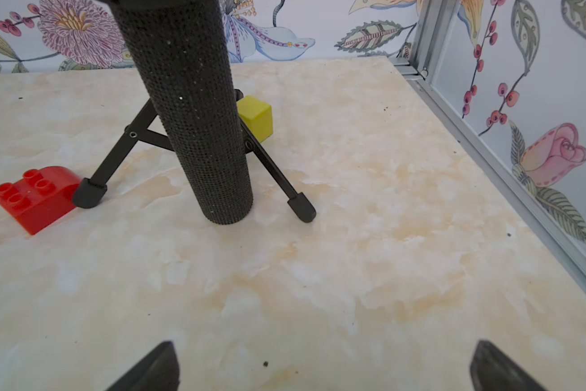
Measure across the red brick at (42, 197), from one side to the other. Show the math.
Physical size ≈ 3.8 cm
Edge pixels: (26, 172), (57, 220)
Size in pixels = √((57 - 26)² + (220 - 172)²) = 57 px
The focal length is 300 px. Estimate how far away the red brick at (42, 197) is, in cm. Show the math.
Distance = focal length × physical size / size in pixels = 300 × 3.8 / 57 = 20.0 cm
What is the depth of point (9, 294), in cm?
17.8
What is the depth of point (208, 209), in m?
0.21
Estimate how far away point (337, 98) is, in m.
0.35
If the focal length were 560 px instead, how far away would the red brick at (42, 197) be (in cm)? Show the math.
Distance = focal length × physical size / size in pixels = 560 × 3.8 / 57 = 37.3 cm
